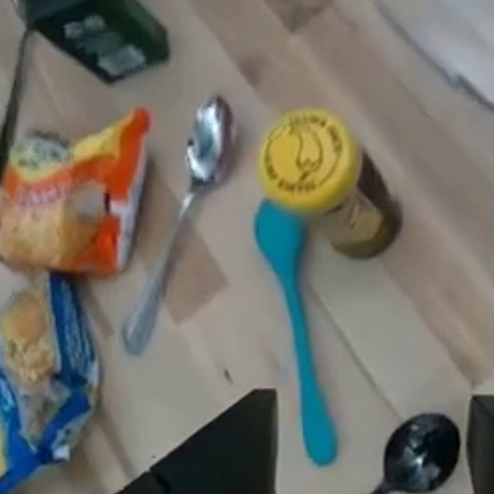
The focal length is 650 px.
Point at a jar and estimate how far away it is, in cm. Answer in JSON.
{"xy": [317, 170], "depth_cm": 29.8}
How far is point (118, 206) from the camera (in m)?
0.437
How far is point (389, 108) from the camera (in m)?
0.409
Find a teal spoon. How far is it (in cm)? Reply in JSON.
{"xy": [285, 257], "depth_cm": 40.2}
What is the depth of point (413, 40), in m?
0.412
